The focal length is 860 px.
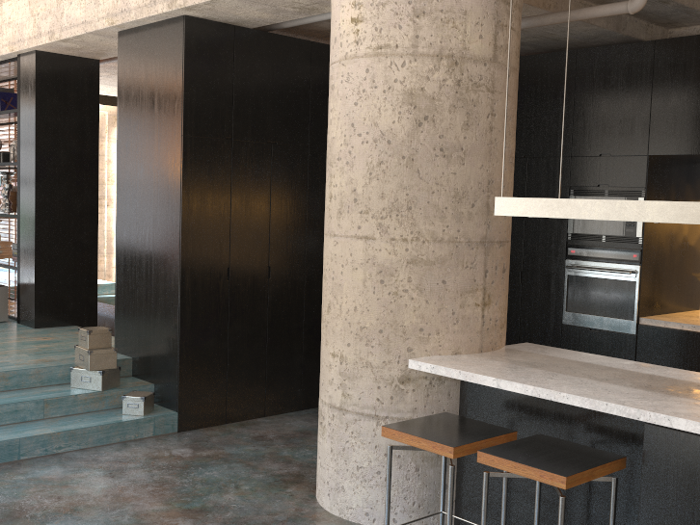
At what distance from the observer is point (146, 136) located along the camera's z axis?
6.58 meters

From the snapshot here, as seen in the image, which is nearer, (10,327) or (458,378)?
(458,378)

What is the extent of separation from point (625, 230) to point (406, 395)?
2.82 m

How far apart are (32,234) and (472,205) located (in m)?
5.11

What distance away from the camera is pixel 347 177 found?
15.1ft

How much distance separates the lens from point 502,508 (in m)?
3.98

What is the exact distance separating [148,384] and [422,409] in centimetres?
281

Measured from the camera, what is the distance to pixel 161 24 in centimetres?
637

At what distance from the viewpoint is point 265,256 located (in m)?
6.75

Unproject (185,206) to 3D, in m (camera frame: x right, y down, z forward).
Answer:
(-1.19, -0.40, 6.25)

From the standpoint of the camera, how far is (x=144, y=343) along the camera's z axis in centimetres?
668

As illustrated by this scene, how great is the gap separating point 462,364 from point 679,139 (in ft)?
9.71

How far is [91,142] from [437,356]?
518 cm

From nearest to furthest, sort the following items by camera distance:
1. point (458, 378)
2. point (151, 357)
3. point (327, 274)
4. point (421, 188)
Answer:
1. point (458, 378)
2. point (421, 188)
3. point (327, 274)
4. point (151, 357)

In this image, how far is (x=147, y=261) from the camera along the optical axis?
6.62 meters

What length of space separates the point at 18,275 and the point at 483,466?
5.62 meters

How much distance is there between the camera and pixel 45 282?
8.18 m

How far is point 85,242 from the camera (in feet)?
27.6

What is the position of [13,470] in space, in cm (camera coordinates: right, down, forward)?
(-209, 129, 539)

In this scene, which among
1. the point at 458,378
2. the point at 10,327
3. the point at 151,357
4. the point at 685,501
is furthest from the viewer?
the point at 10,327

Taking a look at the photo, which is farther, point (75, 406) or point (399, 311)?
point (75, 406)

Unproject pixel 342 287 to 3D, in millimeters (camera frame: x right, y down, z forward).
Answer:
(-38, 137, 4654)

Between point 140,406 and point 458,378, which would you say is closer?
point 458,378
